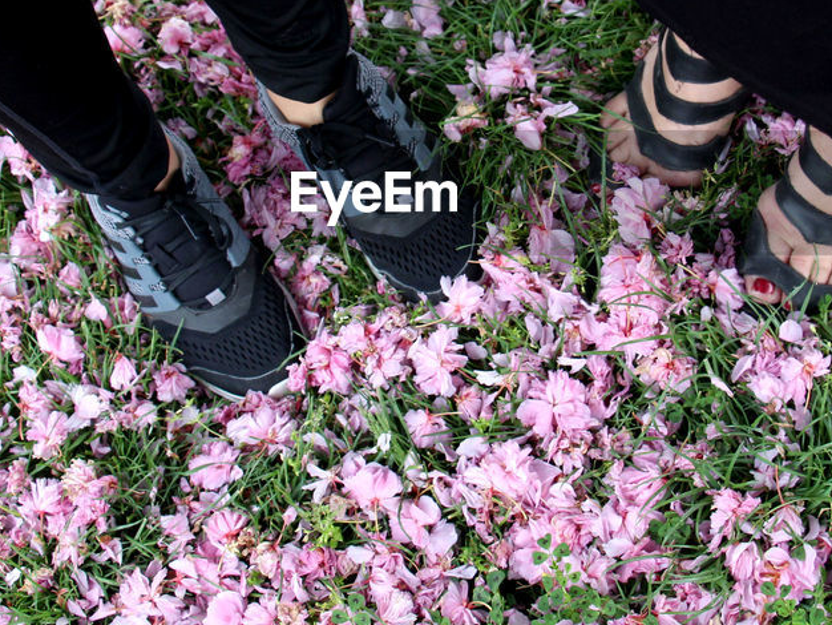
Estimate how far from the lens the black strappy sandal at <820, 229> is.
a. 98.6 cm
b. 473.8 cm
c. 166.4 cm
d. 280.8 cm
-> a
Estimate how far from the lens the black sneaker at <205, 285> is.
a. 100.2 cm
b. 68.8 cm
-> a
Estimate how far from the lens point <356, 168> is.
a. 65.2 cm
b. 99.6 cm
-> b
Estimate how far from the lens point <297, 427> is.
a. 101.2 cm
b. 54.9 cm
c. 186.4 cm
-> a
Estimate how far from the lens point <265, 200> is.
a. 214.2 cm
b. 412.4 cm
c. 794.1 cm
d. 111.3 cm
-> d
Estimate how far from the lens point <740, 532> is.
a. 665.8 cm
b. 346.8 cm
c. 94.1 cm
d. 180.6 cm
-> c
